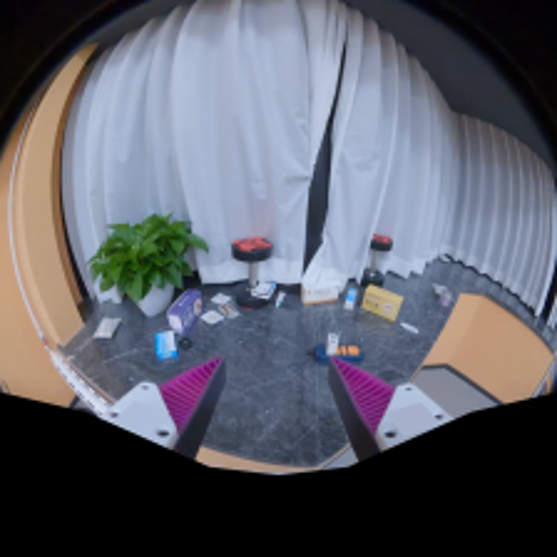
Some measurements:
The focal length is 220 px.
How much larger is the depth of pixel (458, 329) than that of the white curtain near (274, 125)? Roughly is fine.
How much farther pixel (458, 329) is than the white curtain near (274, 125) from the camera: 77 centimetres.
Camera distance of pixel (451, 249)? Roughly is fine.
From where the picture was taken, pixel (451, 249) is about 162 centimetres away.
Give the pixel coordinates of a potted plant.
(145, 257)
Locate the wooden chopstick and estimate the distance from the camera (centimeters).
I don't see a wooden chopstick.
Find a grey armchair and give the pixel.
I don't see the grey armchair anywhere in the frame.
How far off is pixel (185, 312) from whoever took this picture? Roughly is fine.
From the viewpoint of this photo, pixel (185, 312) is 74 centimetres away.
